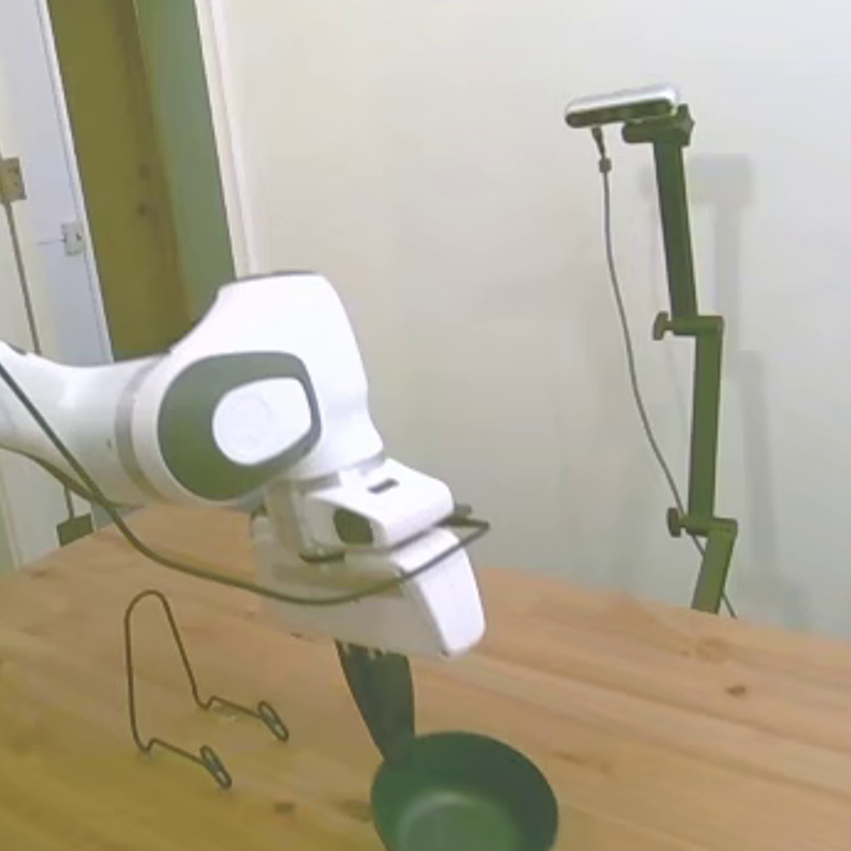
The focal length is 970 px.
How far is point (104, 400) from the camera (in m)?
0.600
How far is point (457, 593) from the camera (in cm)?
59.2
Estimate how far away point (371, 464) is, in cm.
62.9
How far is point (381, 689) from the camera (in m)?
0.663
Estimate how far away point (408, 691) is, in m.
0.672
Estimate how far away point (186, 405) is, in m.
0.543
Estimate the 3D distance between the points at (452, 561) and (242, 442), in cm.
15.1
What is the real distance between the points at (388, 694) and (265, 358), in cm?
25.2
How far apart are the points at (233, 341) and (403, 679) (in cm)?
26.6
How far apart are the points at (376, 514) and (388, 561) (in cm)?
3.0
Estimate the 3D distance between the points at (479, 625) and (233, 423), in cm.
20.0
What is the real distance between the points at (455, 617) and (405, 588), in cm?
3.5
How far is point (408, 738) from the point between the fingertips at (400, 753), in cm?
1.7
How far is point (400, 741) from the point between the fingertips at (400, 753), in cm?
1.9
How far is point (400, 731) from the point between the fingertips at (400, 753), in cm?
2.5
